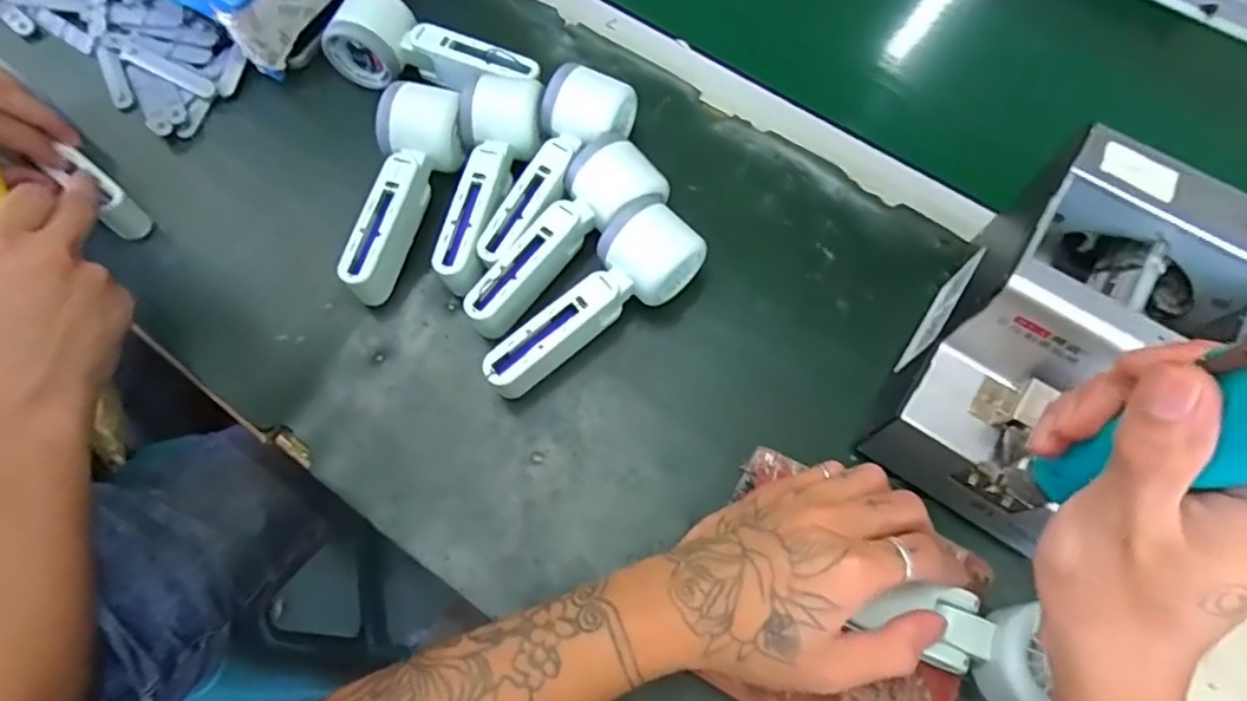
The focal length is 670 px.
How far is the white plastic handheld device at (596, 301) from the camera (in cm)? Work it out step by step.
Edges: (505, 397), (687, 224)
Physical size ≈ 16.7 cm
Size in pixels = √((687 - 505)² + (397 - 224)²) = 251 px
Depth = focal length × physical size / size in pixels = 670 × 16.7 / 251 = 44.6 cm
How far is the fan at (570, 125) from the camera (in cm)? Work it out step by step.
Edges: (576, 63), (488, 265)
Physical size ≈ 15.6 cm
Size in pixels = √((576 - 488)² + (265 - 63)²) = 220 px
Depth = focal length × physical size / size in pixels = 670 × 15.6 / 220 = 47.5 cm
